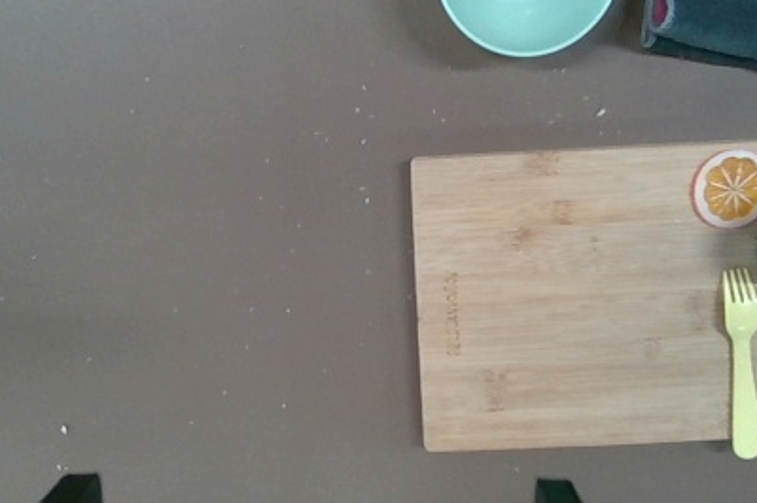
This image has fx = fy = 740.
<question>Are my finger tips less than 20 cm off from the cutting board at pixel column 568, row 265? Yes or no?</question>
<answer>no</answer>
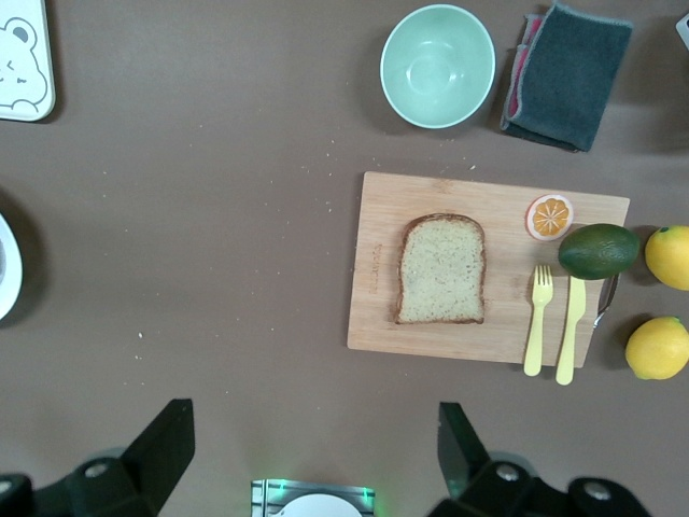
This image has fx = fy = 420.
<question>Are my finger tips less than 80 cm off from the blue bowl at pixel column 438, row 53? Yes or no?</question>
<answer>yes</answer>
